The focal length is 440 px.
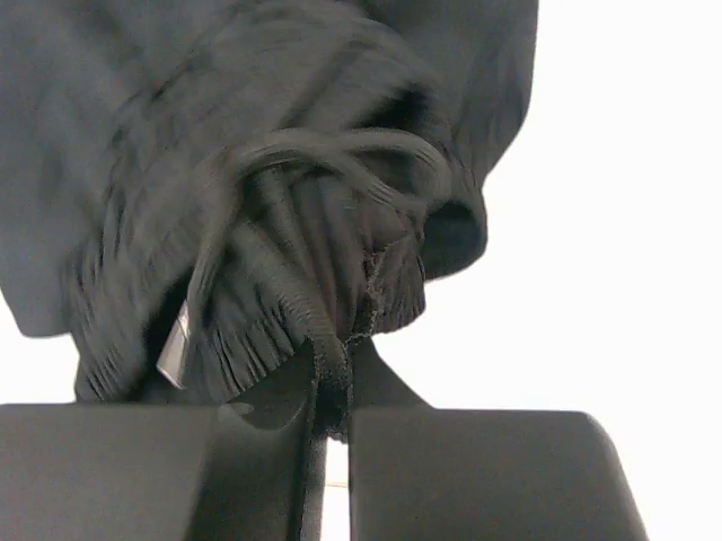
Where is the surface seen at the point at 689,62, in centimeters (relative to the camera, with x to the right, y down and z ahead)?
(14.8, -9.7, 19.7)

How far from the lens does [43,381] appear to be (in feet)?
1.035

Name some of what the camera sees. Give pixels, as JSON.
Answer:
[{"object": "ribbed elastic waistband", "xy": [283, 306]}]

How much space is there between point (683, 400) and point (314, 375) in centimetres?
25.4

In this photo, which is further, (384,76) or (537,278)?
(537,278)

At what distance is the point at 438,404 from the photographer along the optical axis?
27.3 centimetres

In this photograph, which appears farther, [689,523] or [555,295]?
[689,523]

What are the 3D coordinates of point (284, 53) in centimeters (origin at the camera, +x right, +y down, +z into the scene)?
(-3.1, -8.9, 17.5)

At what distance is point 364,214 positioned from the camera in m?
0.145

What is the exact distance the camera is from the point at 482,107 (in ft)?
0.679

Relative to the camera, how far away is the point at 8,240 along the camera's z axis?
261mm

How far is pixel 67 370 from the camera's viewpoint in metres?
0.309

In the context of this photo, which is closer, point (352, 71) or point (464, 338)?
point (352, 71)

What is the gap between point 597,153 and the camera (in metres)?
0.215

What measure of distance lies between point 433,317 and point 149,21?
0.213 metres

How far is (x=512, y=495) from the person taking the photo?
0.030 meters

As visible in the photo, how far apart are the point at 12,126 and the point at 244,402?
0.262 meters

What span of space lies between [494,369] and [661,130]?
14.9 cm
